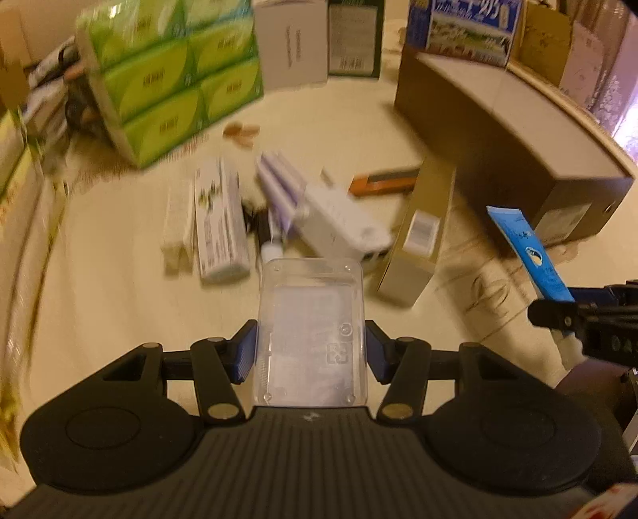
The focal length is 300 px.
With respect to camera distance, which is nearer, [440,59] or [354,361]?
[354,361]

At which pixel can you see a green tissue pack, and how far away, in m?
(172, 76), 0.324 m

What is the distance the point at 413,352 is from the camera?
0.297 feet

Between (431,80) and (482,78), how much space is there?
16.9 centimetres

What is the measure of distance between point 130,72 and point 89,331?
30.9 cm

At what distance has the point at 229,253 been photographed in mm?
244

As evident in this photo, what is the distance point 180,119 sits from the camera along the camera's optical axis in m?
0.38

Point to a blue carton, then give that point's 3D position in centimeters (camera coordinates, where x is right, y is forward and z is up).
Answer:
[466,28], at (30.3, 39.2, 43.8)

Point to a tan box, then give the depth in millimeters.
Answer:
(419, 236), 216 millimeters

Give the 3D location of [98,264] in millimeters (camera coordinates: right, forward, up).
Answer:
(-244, 278, -12)

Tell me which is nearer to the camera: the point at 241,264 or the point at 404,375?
the point at 404,375

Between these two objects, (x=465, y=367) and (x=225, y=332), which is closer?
(x=465, y=367)

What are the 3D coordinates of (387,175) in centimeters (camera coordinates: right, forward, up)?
(8.9, 32.7, 9.1)

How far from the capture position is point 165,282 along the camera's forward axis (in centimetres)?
26.5

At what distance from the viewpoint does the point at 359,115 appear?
0.44 metres

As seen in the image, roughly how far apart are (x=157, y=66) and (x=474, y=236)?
44.6cm

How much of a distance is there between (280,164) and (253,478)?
318mm

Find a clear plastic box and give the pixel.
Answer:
(311, 319)

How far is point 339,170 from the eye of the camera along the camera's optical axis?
357mm

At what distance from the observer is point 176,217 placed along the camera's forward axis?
0.26 meters

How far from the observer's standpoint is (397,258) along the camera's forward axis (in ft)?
0.69
